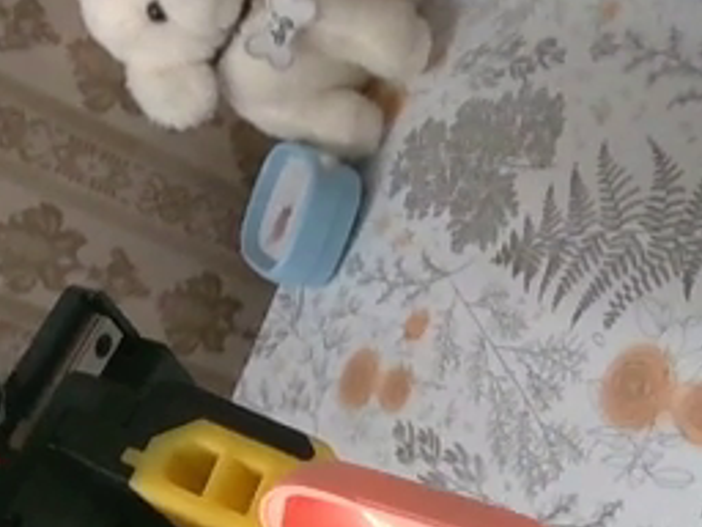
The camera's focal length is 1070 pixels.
Q: distance from camera to point (601, 209)?
A: 54.2 cm
Q: For this photo, is point (223, 267) or point (440, 174) closer to the camera?
A: Point (440, 174)
Q: Estimate depth: point (31, 17).
A: 73.8 cm
Q: If I'm looking through this camera, how far away is point (270, 262)?
A: 74.3 cm
Q: i need the depth for point (64, 391)
A: 23.5 cm
Q: Checking: how far is point (440, 174) from point (270, 262)?
A: 14.4 cm
Q: Along the viewing direction, how far away is point (226, 91)?
A: 74.3 cm
